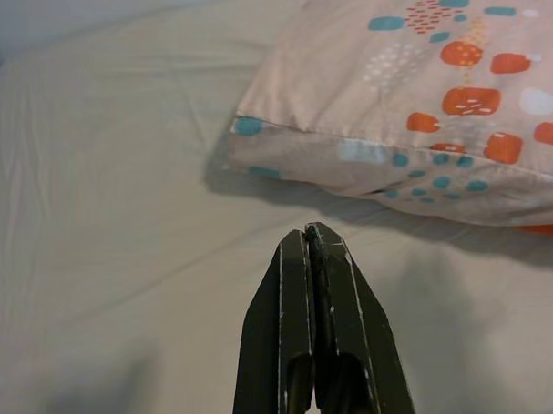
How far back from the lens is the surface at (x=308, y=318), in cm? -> 7.1cm
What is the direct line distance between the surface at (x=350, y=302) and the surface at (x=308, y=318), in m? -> 0.009m
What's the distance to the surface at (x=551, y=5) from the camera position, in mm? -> 350mm
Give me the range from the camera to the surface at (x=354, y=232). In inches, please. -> 16.6in
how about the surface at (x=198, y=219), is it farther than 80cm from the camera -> no
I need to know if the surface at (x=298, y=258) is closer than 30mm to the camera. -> no
